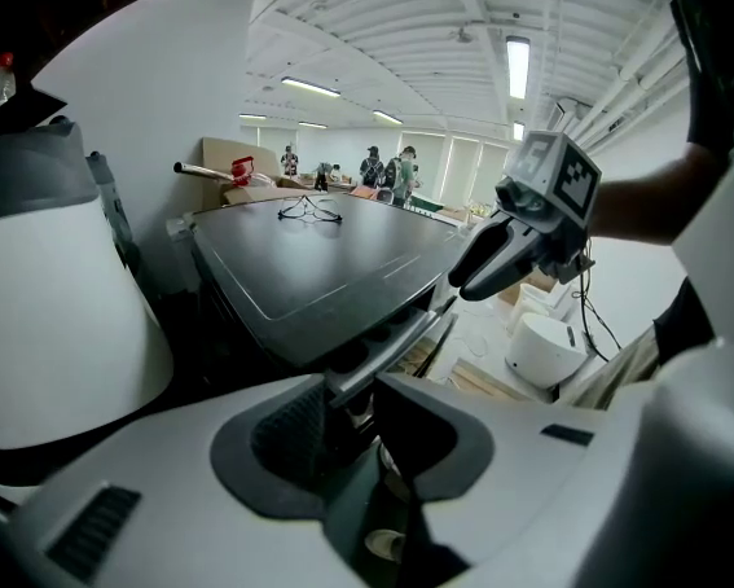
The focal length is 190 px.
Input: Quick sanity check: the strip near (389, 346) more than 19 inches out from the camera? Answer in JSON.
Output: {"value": false}
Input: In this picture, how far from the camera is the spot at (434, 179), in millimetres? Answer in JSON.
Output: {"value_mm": 5228}
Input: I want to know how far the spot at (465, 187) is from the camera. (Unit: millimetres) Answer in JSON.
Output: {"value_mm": 5090}
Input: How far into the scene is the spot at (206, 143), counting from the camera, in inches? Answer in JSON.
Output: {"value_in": 30.5}
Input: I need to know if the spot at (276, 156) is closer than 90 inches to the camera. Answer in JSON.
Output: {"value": true}
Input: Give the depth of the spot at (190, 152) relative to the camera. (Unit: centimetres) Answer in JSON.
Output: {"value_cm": 75.0}
